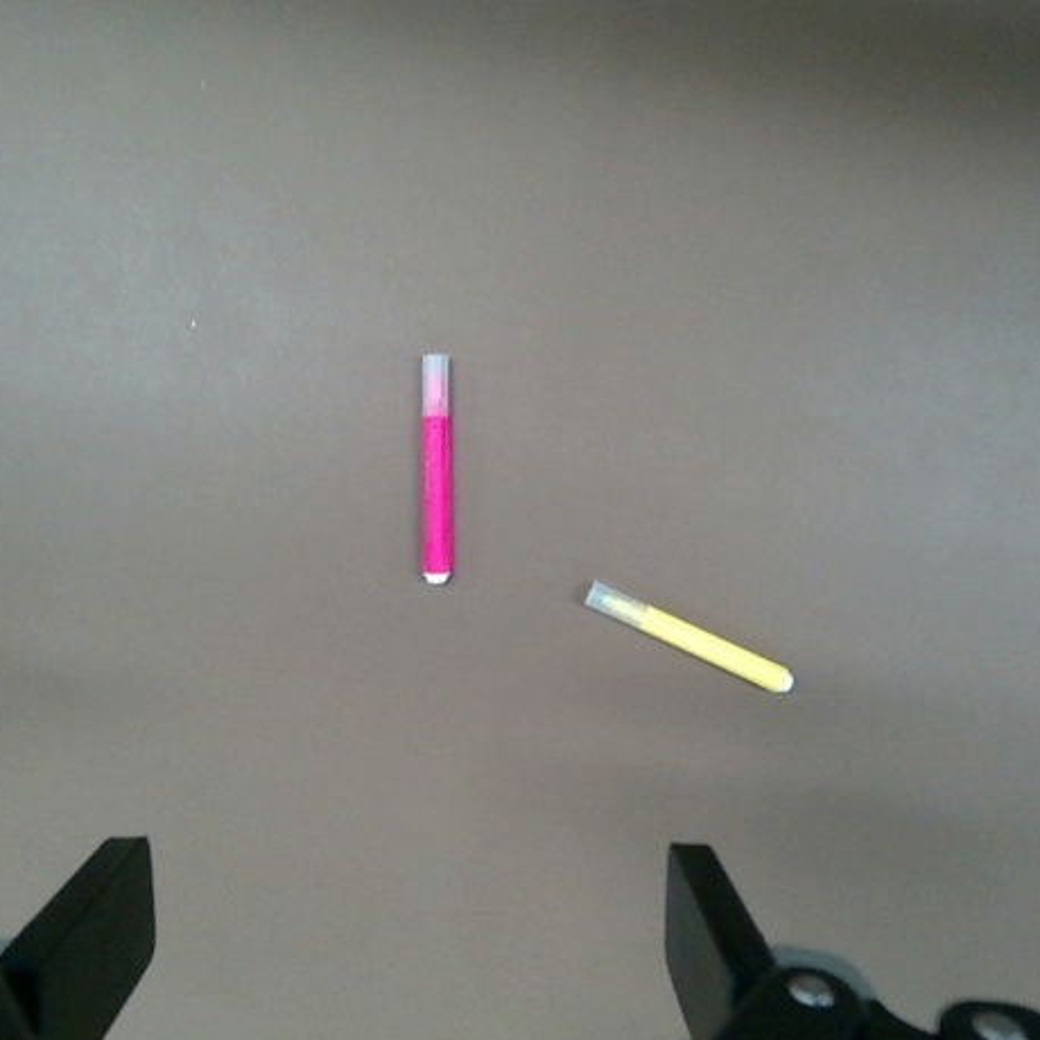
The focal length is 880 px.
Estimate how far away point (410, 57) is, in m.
0.498
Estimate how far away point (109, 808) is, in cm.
55.0
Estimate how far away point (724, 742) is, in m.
0.535
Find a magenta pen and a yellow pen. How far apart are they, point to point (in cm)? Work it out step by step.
Magenta pen: at (435, 362), depth ≈ 51.0 cm
Yellow pen: at (772, 677), depth ≈ 52.2 cm
Gap in the image plane ≈ 27.3 cm
Depth gap = 52.2 - 51.0 = 1.2 cm
Total distance = sqrt(gap in the image plane^2 + depth gap^2) = sqrt(27.3^2 + 1.2^2) = 27.3 cm
